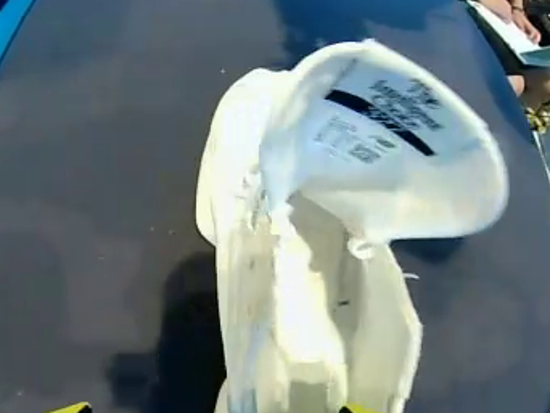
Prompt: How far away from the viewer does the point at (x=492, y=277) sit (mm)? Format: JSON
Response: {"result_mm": 258}

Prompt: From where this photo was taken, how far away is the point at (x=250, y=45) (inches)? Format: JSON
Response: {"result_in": 11.9}

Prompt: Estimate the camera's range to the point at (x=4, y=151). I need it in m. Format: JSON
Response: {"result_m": 0.222}

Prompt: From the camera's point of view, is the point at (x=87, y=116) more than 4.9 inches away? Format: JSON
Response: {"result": true}

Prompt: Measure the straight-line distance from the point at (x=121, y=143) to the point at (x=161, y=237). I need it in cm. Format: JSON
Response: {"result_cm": 8.4}

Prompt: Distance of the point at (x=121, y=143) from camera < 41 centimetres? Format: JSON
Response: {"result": true}

